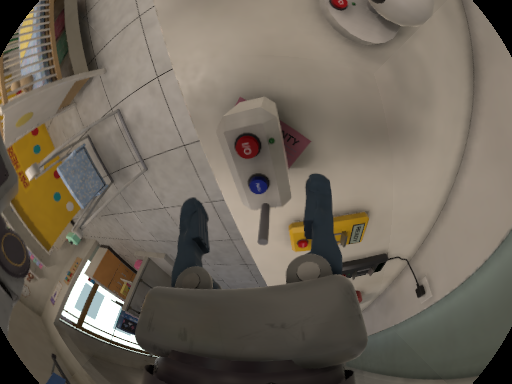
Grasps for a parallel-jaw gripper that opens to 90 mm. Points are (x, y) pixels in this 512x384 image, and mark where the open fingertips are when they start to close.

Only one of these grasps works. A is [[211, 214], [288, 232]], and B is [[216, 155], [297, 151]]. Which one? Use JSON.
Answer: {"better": "B", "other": "off_balance"}

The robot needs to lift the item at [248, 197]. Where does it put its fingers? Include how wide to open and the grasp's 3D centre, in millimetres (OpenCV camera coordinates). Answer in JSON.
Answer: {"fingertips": [[221, 164], [294, 151]], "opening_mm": 82, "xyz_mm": [1, -37, 185]}

